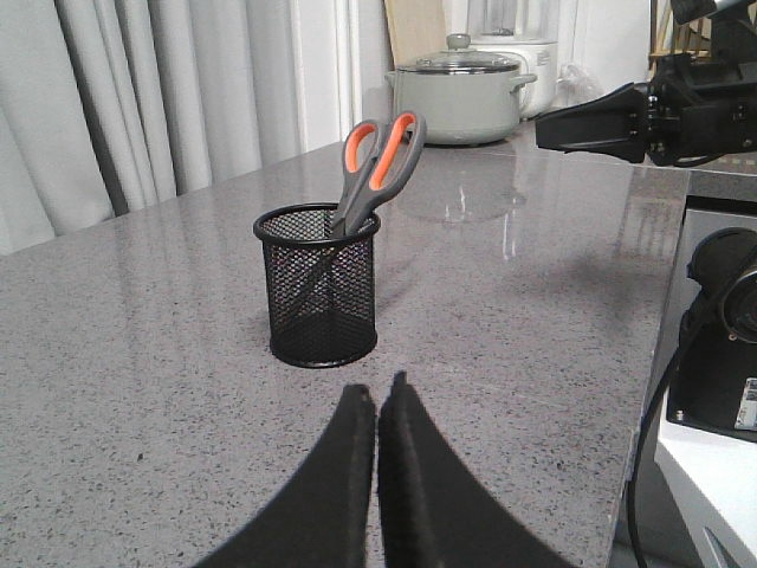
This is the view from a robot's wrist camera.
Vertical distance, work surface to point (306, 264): 0.080 meters
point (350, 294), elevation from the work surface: 0.051 meters
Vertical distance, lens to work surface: 0.231 meters
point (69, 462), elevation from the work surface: 0.000 meters
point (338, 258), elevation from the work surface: 0.081 meters
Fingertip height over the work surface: 0.156 meters
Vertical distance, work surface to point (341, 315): 0.036 meters
